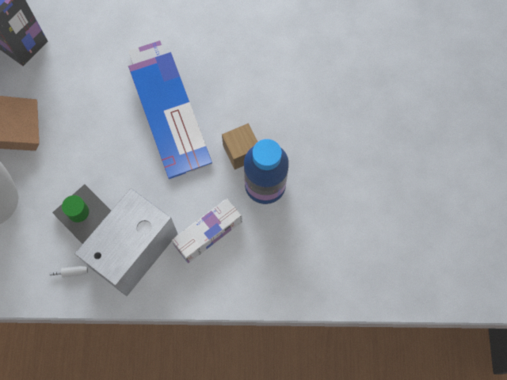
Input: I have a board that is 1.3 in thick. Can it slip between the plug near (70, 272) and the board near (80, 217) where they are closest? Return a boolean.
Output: false
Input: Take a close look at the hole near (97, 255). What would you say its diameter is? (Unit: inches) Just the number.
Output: 0.3
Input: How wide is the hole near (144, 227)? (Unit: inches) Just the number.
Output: 0.6
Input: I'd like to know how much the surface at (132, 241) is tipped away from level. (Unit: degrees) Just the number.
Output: 0
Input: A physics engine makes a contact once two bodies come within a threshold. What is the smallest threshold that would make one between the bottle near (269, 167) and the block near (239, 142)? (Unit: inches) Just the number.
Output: 0.3
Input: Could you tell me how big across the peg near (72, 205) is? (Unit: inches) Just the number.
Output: 1.0
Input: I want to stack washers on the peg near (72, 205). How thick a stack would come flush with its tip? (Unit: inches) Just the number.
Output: 1.0
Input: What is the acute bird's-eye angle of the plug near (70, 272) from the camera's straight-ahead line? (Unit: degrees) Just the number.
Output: 83
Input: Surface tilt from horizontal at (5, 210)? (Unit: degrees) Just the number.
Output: 83
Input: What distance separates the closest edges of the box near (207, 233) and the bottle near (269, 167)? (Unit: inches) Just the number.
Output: 1.0
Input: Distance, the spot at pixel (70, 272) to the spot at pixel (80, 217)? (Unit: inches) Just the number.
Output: 2.5
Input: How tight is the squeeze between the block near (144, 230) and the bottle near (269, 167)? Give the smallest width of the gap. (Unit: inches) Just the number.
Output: 3.7
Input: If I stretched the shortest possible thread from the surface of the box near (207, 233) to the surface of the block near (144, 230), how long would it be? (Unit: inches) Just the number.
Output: 0.2
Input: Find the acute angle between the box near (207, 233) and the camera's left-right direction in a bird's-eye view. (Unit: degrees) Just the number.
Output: 39
